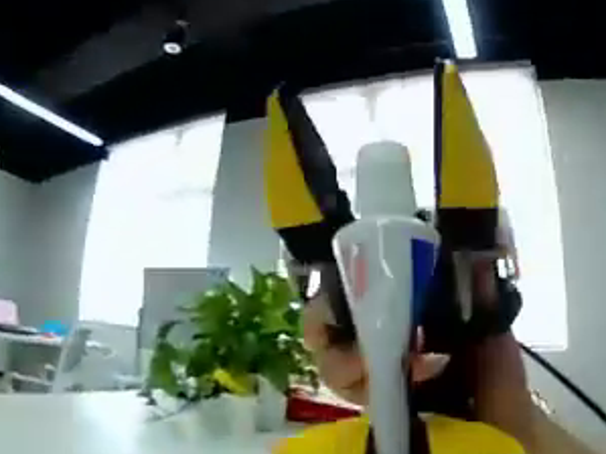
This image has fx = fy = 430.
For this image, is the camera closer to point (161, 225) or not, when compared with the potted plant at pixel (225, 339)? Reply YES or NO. NO
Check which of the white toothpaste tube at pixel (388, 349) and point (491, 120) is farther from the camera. point (491, 120)
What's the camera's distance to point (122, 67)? around 3.09 m
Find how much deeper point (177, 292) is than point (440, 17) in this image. around 0.56 m
